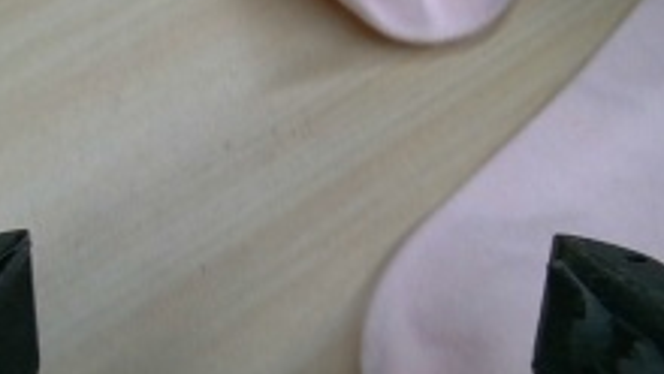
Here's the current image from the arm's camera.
How long would a straight line from pixel (297, 336) to pixel (342, 46) be, in millimetres? A rough figure will do. Return JSON. -> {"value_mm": 72}
Pixel (590, 173) — depth, in millimetres? A rough figure will do. Return JSON. -> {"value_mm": 161}
camera to pixel (342, 46) distance pls
(in millimetres) A rough figure will do. Return JSON. -> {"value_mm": 163}
Could you estimate how far pixel (297, 336) is from the camera, in millimetres? A rough figure will do. Return JSON. -> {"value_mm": 129}
distance from camera to pixel (79, 134), in millimetres? A rough figure will do. Return JSON. -> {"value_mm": 137}
